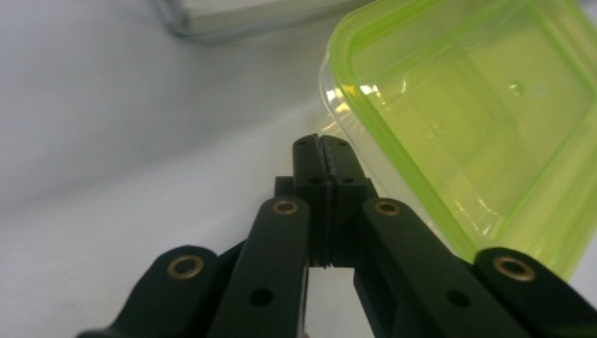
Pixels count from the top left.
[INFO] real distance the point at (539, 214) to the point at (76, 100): 0.242 metres.
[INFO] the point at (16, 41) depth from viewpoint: 0.107 metres.
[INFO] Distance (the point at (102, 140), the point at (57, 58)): 0.034 metres.
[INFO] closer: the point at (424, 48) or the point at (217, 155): The point at (217, 155).
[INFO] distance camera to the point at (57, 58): 0.110 metres.
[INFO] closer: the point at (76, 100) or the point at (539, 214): The point at (76, 100).
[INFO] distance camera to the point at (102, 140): 0.108 metres.
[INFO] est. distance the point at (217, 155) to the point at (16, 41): 0.079 metres.
